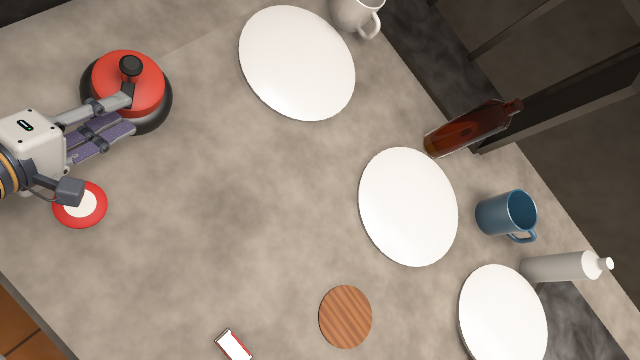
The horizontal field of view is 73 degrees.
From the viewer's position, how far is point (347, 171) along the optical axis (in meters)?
0.81

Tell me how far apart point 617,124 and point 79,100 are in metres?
1.73

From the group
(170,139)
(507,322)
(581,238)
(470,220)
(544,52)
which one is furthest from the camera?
(544,52)

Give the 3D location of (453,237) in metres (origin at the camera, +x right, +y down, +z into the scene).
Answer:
(0.271, 0.117, 0.873)

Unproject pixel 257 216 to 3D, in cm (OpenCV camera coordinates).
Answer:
(-10.3, 6.0, 71.2)

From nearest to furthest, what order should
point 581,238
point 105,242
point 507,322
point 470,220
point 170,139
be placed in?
1. point 105,242
2. point 170,139
3. point 507,322
4. point 470,220
5. point 581,238

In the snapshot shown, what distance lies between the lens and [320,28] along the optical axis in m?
0.85

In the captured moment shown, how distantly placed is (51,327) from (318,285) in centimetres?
38.5

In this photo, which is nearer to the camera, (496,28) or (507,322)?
(507,322)

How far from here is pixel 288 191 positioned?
74.8cm

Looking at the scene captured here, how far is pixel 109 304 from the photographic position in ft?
1.93

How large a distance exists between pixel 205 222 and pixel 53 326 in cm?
23.6

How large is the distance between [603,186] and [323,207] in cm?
151.4

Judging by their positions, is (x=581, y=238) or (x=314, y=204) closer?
(x=314, y=204)

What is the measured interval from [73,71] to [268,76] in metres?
0.30

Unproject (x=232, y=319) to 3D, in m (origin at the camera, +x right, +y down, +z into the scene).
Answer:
(-0.133, 0.212, 0.654)

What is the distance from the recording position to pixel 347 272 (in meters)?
0.76

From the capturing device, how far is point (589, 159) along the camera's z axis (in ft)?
5.67

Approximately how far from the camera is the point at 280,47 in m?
0.79

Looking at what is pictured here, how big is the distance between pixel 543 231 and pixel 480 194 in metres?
0.20

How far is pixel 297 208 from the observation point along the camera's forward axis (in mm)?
747

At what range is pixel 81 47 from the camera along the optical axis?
657 millimetres

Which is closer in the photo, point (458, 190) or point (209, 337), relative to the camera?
point (209, 337)
